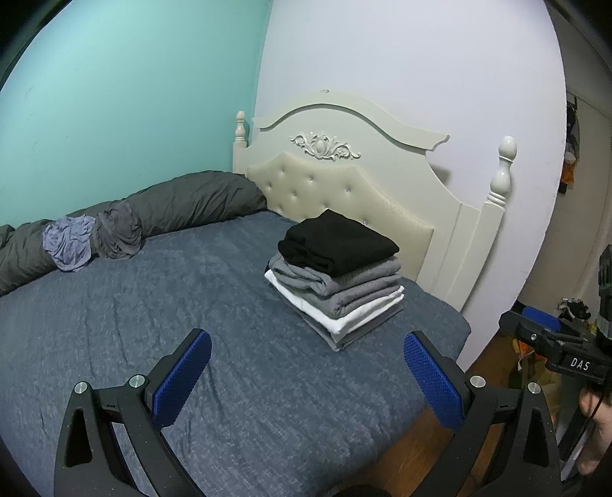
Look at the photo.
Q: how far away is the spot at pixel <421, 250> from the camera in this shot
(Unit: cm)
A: 71.3
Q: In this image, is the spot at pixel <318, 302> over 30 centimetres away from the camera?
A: yes
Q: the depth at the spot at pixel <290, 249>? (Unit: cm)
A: 58.3
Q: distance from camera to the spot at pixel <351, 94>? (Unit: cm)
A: 69.1
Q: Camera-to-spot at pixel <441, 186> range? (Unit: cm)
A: 60.5
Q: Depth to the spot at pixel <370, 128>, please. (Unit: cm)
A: 70.5
